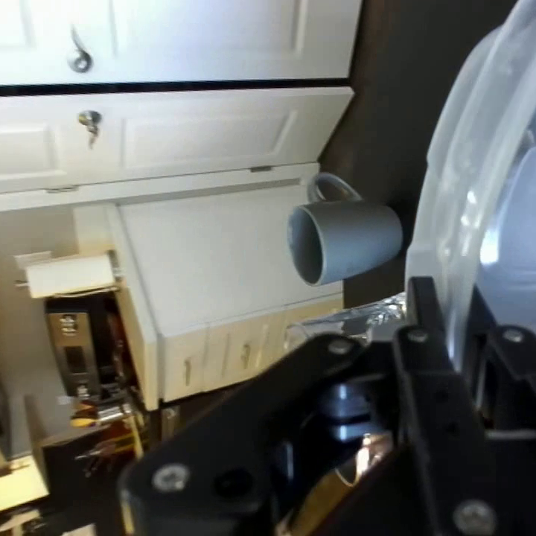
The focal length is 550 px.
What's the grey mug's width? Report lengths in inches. 4.4 inches.
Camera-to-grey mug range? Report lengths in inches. 22.4 inches.
